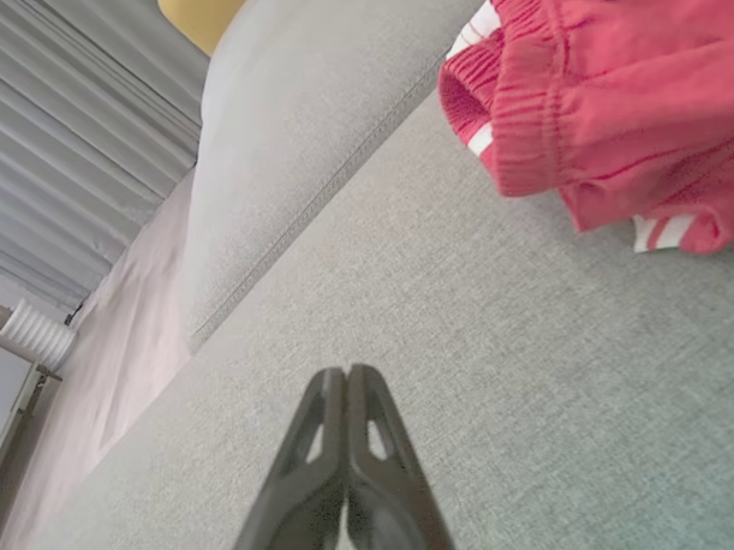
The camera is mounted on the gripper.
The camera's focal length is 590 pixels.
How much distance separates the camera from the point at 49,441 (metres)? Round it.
2.41 metres
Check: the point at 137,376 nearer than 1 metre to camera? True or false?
false
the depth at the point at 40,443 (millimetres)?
2492 millimetres
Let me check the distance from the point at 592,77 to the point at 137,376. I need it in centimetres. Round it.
201 centimetres
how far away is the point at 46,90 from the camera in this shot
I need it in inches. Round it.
133 inches
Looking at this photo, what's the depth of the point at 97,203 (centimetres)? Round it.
370 centimetres
